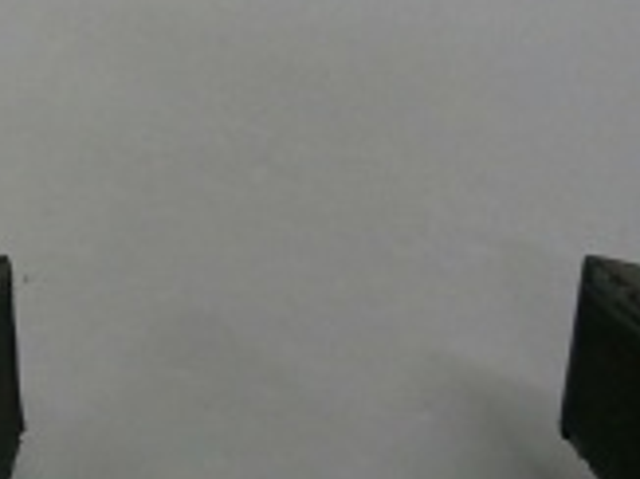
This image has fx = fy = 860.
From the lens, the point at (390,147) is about 6in away.
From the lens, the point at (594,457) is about 4in away.
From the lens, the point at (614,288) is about 4in away.
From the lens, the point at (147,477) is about 4in away.
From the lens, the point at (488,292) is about 5in away.
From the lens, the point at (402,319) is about 5in away.
